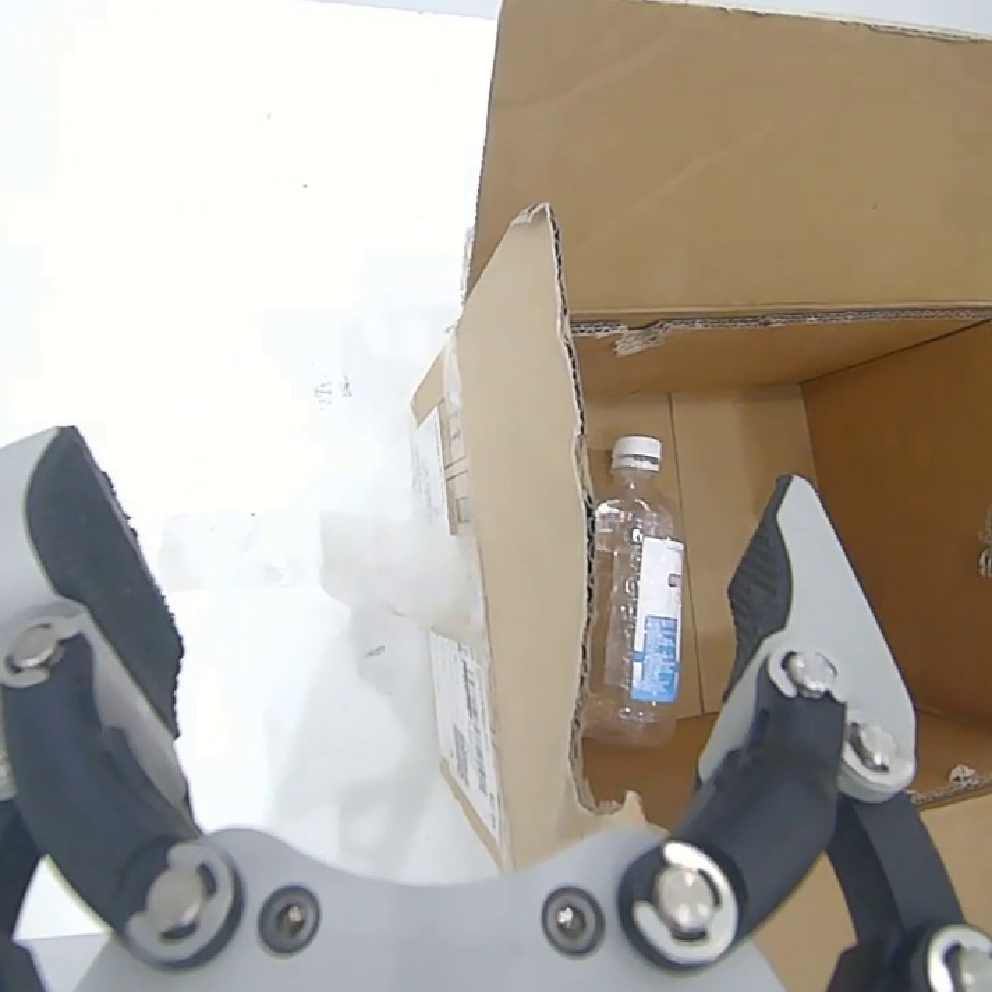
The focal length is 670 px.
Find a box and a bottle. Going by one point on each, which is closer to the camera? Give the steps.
Box: at (757, 243), depth ≈ 28.6 cm
Bottle: at (638, 553), depth ≈ 39.2 cm
Compare the depths: 28.6 < 39.2
Closer: box
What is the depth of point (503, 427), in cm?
21.9
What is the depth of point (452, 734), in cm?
36.5
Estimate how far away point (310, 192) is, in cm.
44.0
